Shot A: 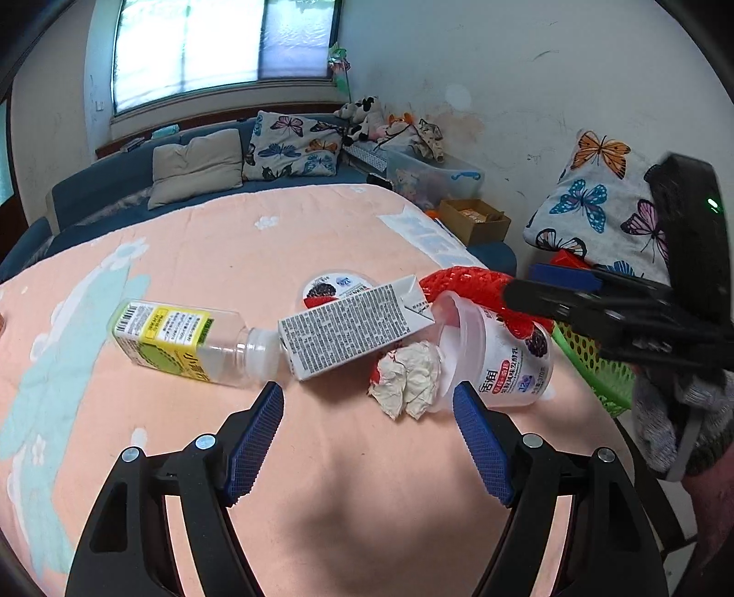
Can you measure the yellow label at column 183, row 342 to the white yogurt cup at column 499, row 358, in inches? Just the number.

8.7

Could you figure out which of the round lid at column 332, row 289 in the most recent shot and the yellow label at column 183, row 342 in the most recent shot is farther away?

round lid

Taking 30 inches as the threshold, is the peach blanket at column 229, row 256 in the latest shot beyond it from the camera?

no

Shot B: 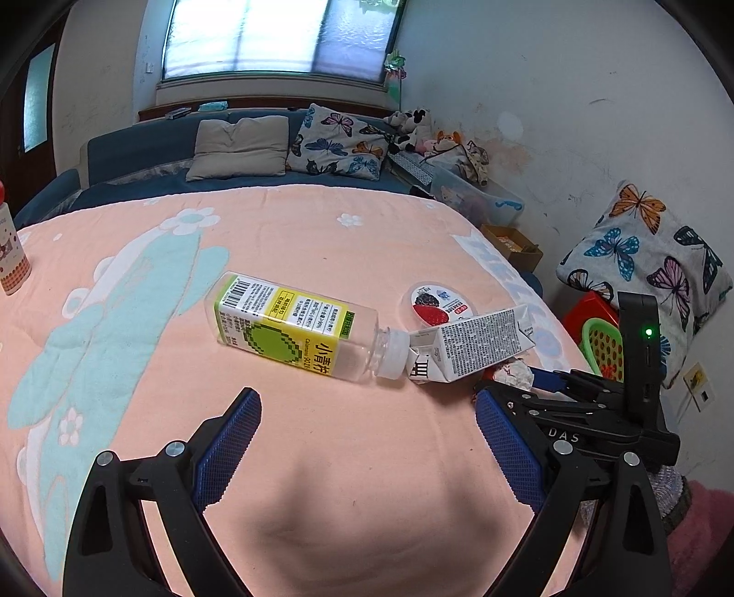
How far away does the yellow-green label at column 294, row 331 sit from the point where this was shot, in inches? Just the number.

7.6

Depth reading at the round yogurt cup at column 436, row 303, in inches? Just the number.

11.8

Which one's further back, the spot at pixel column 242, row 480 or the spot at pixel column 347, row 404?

spot at pixel column 347, row 404

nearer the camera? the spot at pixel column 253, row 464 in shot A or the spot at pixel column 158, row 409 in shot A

spot at pixel column 253, row 464 in shot A

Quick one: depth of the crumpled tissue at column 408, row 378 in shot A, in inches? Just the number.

7.6

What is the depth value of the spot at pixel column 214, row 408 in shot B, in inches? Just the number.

7.3

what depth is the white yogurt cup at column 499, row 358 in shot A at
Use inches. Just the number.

6.7

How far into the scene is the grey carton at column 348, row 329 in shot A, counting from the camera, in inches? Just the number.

7.2

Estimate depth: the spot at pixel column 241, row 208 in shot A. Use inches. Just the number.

17.7

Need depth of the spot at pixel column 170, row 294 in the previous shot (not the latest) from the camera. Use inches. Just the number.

11.1

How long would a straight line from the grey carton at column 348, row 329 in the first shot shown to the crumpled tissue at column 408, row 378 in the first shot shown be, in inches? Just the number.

2.2

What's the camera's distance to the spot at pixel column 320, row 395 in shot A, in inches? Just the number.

8.5

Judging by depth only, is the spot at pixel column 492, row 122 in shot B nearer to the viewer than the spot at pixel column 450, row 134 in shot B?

yes

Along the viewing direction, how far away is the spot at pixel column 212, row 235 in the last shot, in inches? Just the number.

13.5

